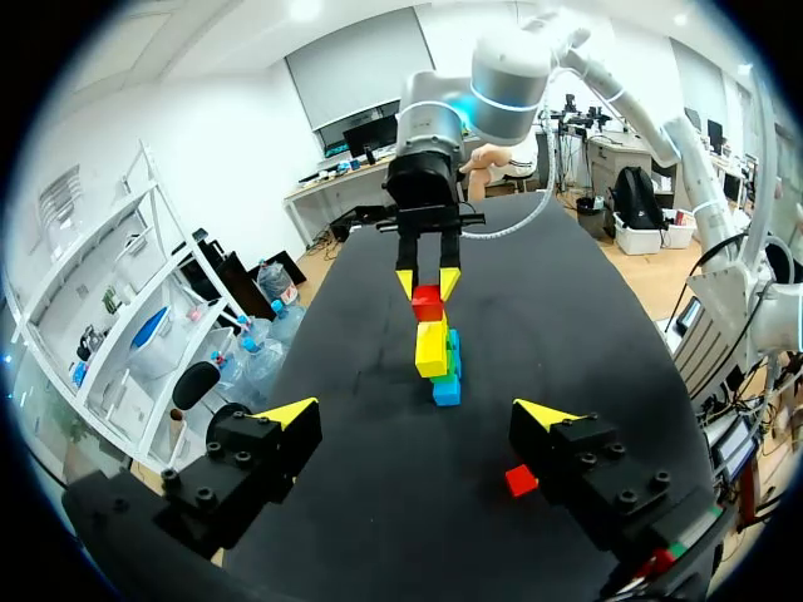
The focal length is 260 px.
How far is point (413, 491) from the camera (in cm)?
25.5
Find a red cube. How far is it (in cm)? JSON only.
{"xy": [428, 306], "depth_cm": 29.5}
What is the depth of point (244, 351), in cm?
117.6
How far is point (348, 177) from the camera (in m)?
2.36
